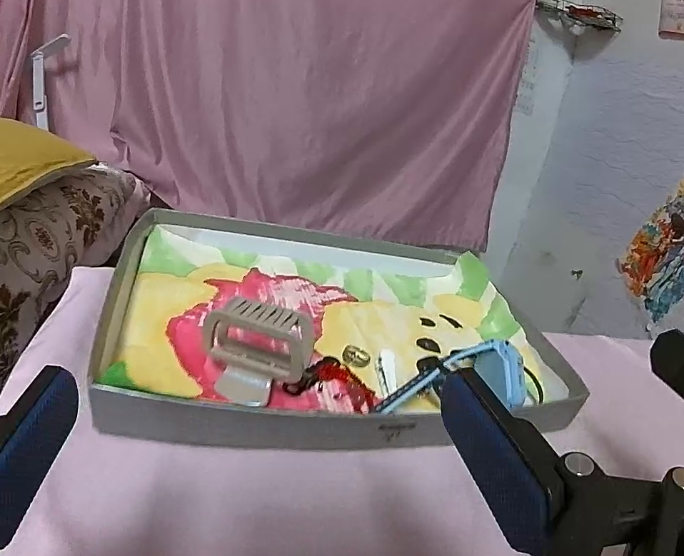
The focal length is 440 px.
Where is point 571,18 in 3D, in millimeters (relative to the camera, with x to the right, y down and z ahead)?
(884, -890, 1231)

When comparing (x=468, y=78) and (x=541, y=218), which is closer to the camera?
(x=468, y=78)

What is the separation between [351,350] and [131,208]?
3.183ft

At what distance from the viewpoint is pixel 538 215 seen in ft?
5.043

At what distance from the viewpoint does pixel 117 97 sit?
1131 mm

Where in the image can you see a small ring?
(355, 357)

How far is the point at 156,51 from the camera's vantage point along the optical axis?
1083 millimetres

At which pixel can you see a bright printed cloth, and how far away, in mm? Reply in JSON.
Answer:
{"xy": [303, 282], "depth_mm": 407}

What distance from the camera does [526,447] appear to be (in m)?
0.081

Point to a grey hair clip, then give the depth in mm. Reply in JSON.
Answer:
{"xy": [257, 346], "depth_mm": 265}

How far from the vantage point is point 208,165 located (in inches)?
50.97

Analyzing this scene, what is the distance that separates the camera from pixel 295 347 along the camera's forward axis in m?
0.235

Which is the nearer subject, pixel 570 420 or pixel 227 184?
pixel 570 420

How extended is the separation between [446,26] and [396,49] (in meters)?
0.189

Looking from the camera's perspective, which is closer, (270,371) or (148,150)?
(270,371)

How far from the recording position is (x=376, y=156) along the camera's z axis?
136.7 cm

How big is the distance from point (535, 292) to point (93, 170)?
4.818 feet

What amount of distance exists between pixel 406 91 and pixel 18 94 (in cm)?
123.4

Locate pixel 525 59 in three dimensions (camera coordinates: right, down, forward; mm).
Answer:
(674, -729, 1301)

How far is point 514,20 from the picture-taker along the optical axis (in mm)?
1226
